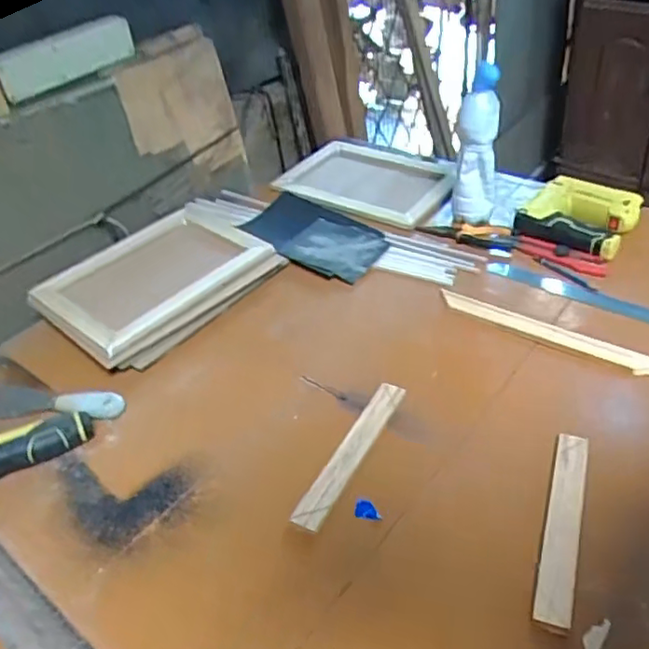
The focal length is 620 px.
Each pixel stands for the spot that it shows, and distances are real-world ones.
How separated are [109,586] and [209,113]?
2.581 ft

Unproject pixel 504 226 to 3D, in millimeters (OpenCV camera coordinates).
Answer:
(275, -150, 947)

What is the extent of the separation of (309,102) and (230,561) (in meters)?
0.963

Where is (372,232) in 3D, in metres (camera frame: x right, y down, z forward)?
(0.075, -0.143, 0.969)

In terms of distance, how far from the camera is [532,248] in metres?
0.910

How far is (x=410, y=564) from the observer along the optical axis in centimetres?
57.1

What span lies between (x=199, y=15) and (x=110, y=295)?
56.9 cm

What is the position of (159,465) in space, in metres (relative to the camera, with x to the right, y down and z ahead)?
(-0.180, 0.155, 0.680)

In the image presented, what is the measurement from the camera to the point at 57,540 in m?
0.617

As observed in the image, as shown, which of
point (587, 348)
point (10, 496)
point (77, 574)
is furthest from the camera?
point (587, 348)

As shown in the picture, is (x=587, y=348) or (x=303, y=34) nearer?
(x=587, y=348)

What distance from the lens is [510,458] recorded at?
660mm

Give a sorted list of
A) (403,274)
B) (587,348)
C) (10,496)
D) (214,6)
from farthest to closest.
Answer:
(214,6), (403,274), (587,348), (10,496)

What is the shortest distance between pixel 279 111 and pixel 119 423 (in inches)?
32.39

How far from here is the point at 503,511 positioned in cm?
60.8

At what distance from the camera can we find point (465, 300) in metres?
0.835

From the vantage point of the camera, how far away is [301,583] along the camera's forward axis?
0.557 metres

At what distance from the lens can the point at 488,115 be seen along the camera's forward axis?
870mm

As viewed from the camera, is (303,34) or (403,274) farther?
(303,34)

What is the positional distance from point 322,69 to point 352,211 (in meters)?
0.365

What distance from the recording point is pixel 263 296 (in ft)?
2.885

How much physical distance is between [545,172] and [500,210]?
1.566m

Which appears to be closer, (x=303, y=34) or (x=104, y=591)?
(x=104, y=591)
